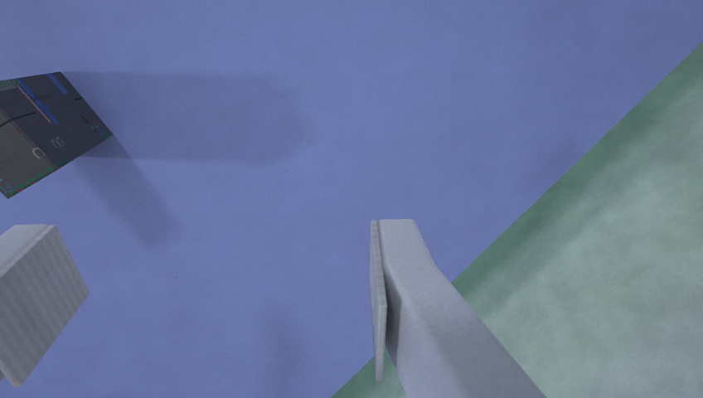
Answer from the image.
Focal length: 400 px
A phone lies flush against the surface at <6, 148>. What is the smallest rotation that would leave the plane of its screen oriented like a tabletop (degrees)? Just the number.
0
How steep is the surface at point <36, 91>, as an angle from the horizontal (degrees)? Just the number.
90
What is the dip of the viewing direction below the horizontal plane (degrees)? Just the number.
66
